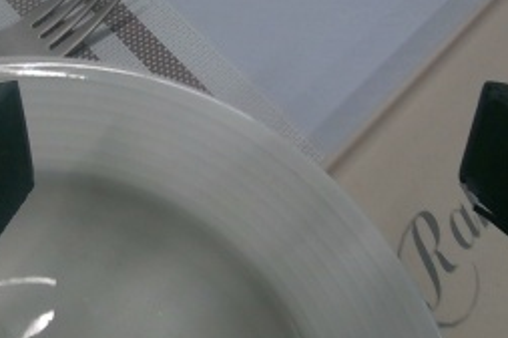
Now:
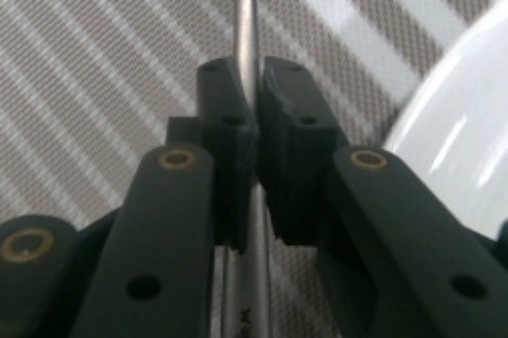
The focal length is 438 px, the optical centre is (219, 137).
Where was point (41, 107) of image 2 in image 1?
out of view
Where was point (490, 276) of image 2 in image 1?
on the gripper
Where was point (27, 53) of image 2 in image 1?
out of view
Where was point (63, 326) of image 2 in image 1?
on the gripper
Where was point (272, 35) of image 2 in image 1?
out of view
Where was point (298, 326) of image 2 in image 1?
out of view
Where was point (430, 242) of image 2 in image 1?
on the gripper
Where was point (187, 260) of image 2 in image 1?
on the gripper
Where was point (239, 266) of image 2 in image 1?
out of view
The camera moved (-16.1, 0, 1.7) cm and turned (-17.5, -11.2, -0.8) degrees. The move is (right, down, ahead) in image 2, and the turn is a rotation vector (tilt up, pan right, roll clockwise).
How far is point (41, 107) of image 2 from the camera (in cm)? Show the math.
Same point in image 1: out of view, so can't triangulate
Depth by eye ≈ 14.7 cm
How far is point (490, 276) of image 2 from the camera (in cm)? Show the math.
Same point in image 1: it moves with the camera, so can't triangulate
Depth by eye ≈ 5.6 cm
